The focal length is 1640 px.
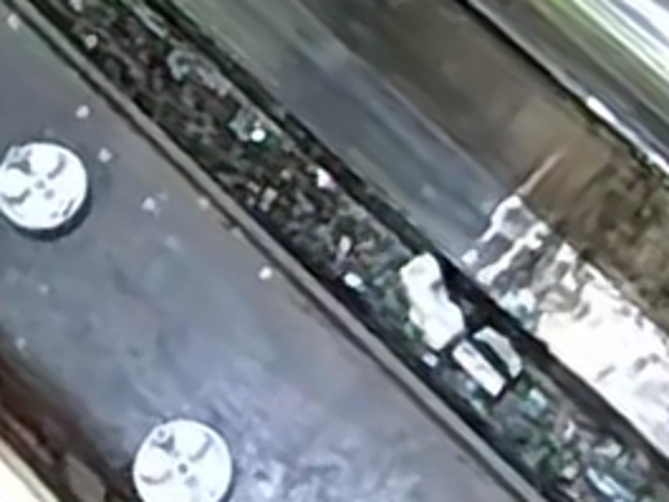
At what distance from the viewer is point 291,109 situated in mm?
553

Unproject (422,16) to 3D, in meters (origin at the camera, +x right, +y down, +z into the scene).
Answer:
(0.030, -0.079, 0.548)

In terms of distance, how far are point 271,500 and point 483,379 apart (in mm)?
78

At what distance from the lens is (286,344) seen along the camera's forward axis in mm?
533

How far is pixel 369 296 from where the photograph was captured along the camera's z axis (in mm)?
536

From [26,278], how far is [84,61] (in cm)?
8.0

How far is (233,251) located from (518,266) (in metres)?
0.10

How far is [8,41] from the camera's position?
0.57 metres

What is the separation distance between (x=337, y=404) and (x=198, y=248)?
0.230 ft

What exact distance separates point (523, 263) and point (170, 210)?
0.12m

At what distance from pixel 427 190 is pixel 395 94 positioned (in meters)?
0.04

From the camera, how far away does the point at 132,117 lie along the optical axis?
0.56 meters

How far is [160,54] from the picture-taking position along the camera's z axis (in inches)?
22.28

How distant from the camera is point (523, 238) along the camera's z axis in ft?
1.72

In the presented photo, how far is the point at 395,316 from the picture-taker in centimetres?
53.3

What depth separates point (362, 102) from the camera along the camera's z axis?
548mm

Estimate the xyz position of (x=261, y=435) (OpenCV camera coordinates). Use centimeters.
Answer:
(-2.3, 5.8, 52.2)

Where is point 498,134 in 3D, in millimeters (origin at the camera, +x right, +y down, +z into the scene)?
(53, -38, 533)
